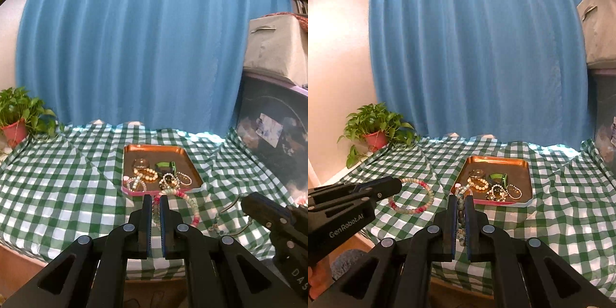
### Let me know the depth of the point at (525, 51). Measure in cm.
48.4

### Roughly how far is the point at (535, 135) from the point at (442, 166) in the actual scene (cm)?
44.9

### how far away is the point at (334, 169) from the camera in this shot
Measure in cm.
63.1

### The point at (436, 158): more than 120 centimeters from the lens or not?
Nope.

### How far does the point at (525, 51) sit from the point at (436, 158) (cm)?
63.0

